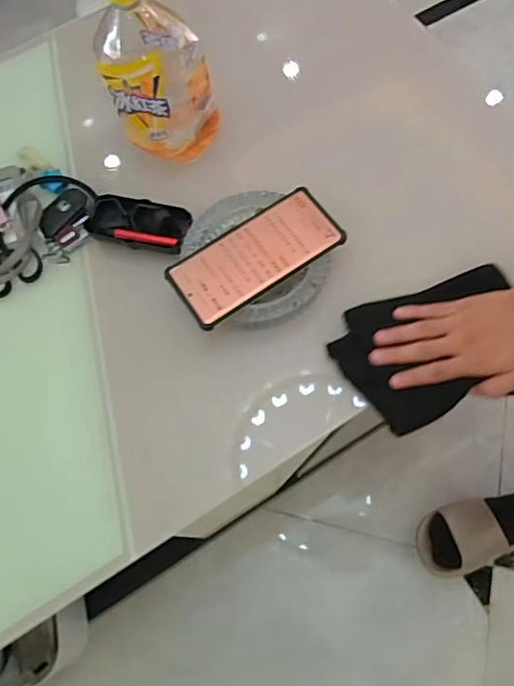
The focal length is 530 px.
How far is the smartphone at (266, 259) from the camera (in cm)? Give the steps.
Opposite edges: (183, 304), (327, 213)
True size parallel to the image plane ≈ 16.7 cm
Apparent size = √((327 − 183)² + (304 − 213)²) = 170 px
Distance from the camera = focal length × true size ÷ apparent size = 530 × 16.7 ÷ 170 = 52.1 cm
